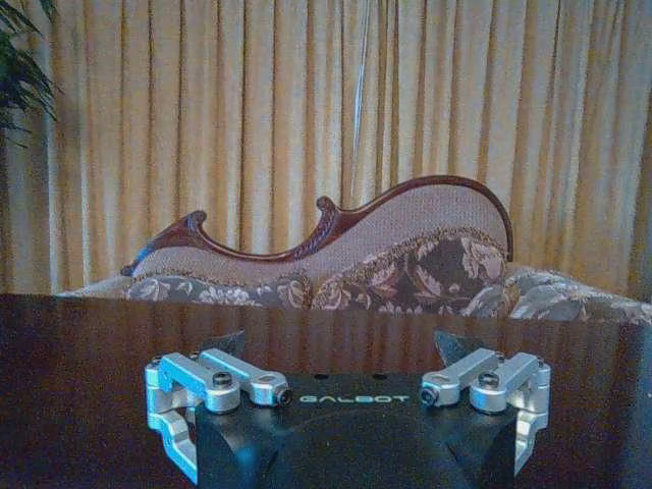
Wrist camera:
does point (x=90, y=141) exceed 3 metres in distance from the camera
no
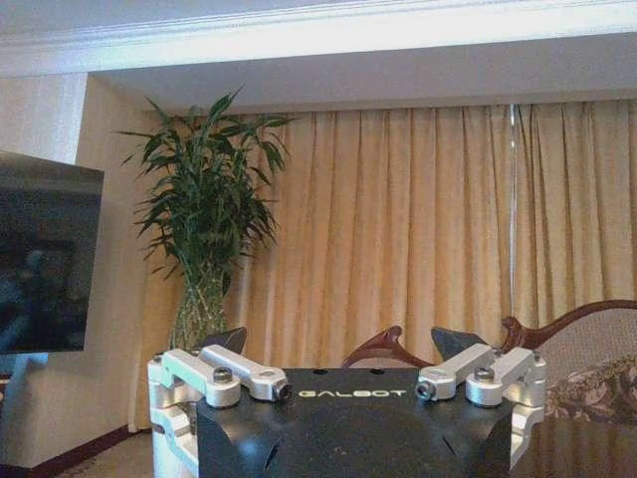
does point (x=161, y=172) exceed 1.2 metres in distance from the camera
yes
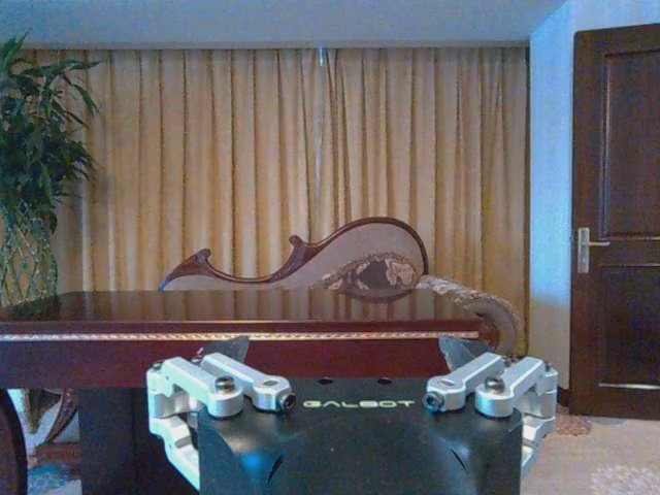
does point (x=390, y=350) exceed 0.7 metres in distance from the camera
yes
